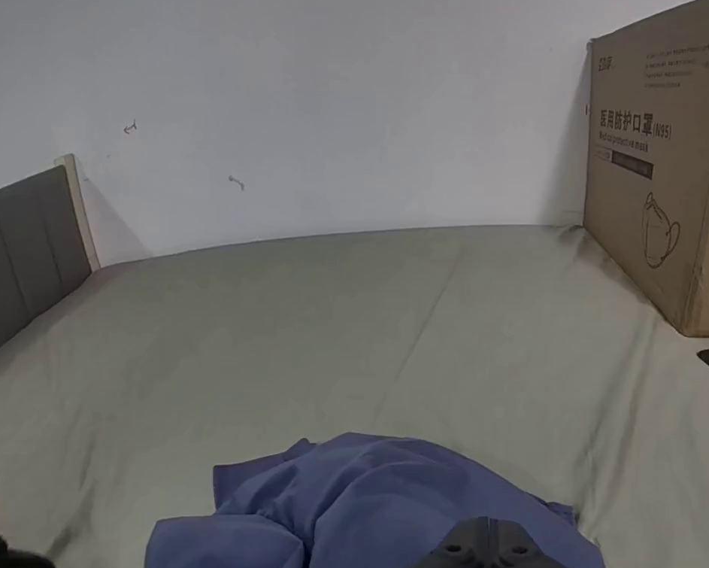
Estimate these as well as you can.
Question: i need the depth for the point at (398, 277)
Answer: 78.3 cm

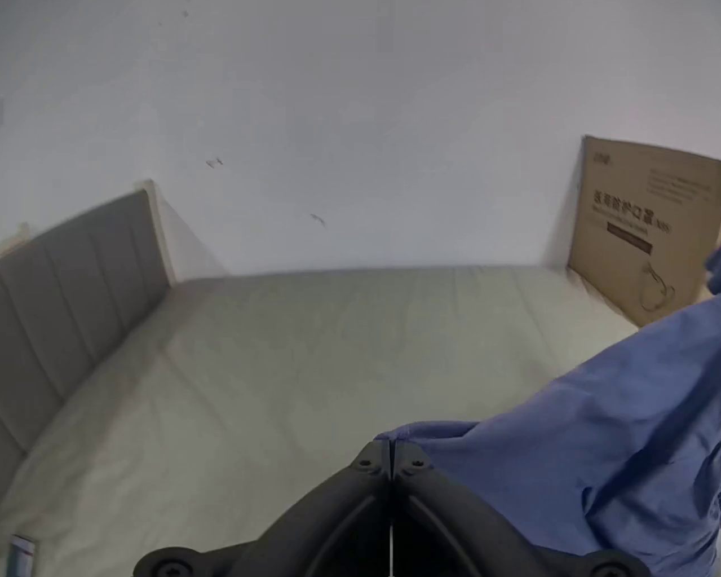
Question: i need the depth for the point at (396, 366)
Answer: 60.2 cm

